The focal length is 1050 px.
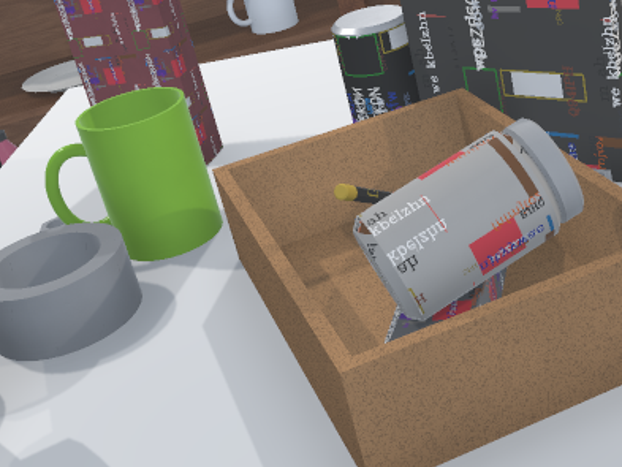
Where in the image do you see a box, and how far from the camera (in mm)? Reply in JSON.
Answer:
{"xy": [136, 45], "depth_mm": 936}

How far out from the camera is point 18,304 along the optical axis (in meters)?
0.718

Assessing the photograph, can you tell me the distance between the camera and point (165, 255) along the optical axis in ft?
2.716

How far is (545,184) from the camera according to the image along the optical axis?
0.546 metres

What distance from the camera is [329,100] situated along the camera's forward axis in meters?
1.063

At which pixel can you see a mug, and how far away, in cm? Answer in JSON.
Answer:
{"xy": [144, 173], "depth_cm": 79.7}

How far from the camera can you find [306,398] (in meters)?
0.621

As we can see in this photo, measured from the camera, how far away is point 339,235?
2.586 feet

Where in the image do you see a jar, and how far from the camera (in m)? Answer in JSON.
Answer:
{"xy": [469, 217], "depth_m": 0.542}

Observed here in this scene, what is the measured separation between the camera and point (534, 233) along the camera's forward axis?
0.553 metres
